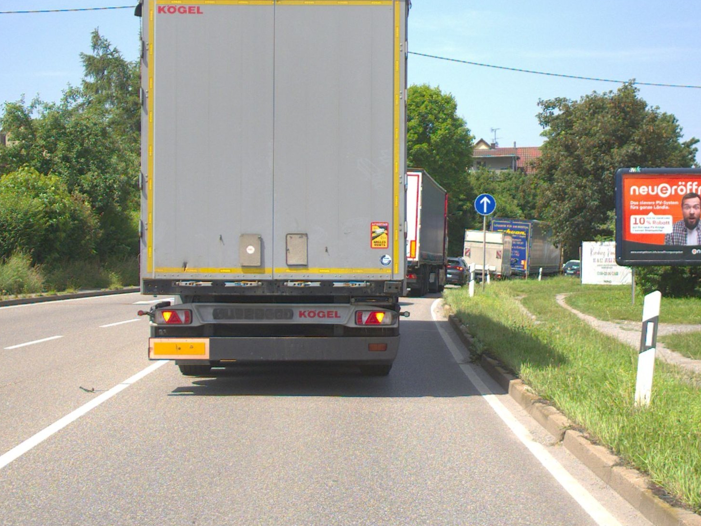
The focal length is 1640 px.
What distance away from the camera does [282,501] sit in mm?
9467

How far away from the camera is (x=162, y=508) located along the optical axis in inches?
359

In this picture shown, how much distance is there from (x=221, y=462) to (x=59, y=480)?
128 cm

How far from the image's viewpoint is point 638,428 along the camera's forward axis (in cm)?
1142

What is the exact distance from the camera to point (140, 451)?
1160cm

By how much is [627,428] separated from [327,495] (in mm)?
2610

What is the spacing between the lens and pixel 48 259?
151ft

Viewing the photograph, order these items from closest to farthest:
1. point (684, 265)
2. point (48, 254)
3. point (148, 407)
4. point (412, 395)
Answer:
point (148, 407) → point (412, 395) → point (48, 254) → point (684, 265)

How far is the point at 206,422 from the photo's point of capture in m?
13.5

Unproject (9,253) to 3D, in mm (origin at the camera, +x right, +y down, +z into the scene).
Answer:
(-9106, -259, 43796)

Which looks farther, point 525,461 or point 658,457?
point 525,461

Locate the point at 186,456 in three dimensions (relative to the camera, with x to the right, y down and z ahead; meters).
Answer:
(-1.13, 1.33, 11.38)

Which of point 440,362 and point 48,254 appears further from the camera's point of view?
point 48,254

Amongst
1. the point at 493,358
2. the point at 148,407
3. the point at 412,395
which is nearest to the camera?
the point at 148,407

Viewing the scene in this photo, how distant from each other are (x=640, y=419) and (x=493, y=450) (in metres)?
1.12

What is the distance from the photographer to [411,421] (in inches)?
555

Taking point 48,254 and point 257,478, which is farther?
point 48,254

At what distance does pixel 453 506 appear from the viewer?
30.9 ft

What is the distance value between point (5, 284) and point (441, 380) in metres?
23.4

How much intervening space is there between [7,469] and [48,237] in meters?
34.5

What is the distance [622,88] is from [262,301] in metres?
53.9

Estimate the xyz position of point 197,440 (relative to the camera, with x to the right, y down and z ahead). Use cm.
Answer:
(-115, 132, 1229)

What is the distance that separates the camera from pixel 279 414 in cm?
1438
